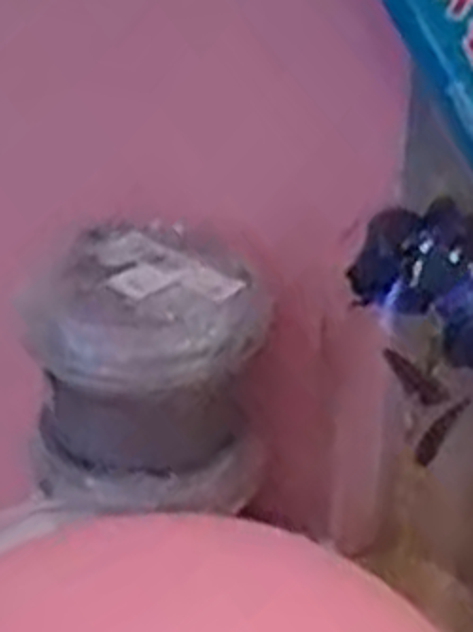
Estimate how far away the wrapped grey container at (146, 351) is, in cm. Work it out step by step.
Endpoints: (146, 221), (146, 512)
Real span ~ 13.4 cm
Span in the image = 512 - 221 = 291 px
Focal length ~ 1320 px
Depth = focal length * real span / span in the image = 1320 * 13.4 / 291 = 60.8 cm
